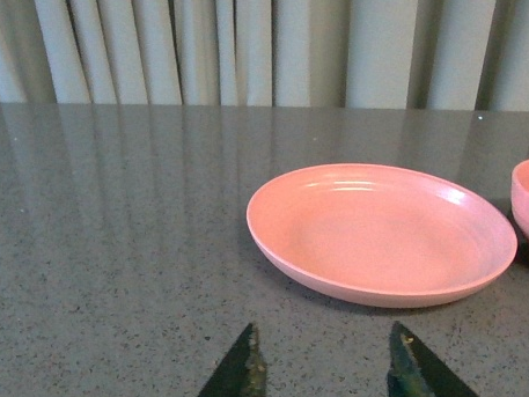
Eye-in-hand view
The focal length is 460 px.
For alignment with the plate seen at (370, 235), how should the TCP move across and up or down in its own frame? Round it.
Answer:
0.07 meters right, then 0.12 meters down.
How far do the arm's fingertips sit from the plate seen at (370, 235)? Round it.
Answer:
0.28 meters.
